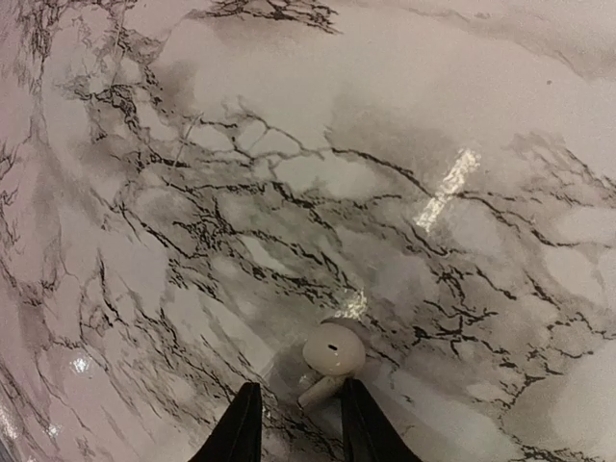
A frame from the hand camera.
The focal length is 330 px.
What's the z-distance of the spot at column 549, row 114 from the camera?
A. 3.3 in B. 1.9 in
A
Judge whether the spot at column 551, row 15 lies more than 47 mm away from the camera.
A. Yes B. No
A
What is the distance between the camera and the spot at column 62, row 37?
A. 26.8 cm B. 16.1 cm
B
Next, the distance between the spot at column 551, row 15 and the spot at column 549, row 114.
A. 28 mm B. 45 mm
B
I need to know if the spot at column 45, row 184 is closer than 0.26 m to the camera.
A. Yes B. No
A
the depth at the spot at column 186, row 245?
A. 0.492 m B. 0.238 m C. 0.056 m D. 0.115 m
D
